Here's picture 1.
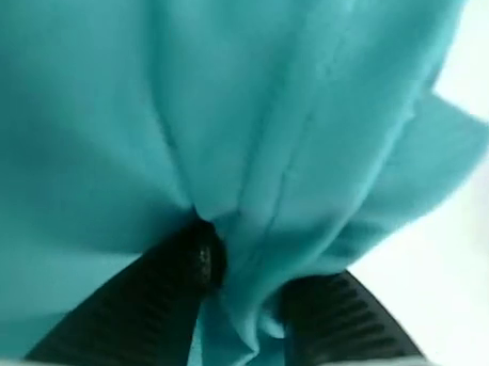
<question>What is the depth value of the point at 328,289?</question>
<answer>Looks like 4.0 in.</answer>
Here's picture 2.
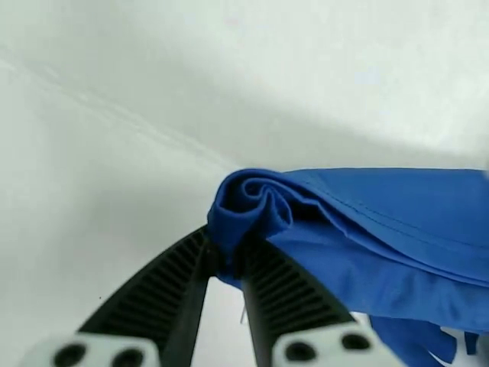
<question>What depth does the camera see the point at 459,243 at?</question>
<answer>The point at 459,243 sits about 8.4 in away.</answer>
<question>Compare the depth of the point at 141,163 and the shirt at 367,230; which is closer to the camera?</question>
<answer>I'd say the shirt at 367,230.</answer>
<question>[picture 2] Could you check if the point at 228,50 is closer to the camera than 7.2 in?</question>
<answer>no</answer>
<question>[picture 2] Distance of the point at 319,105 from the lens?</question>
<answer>Looks like 8.9 in.</answer>
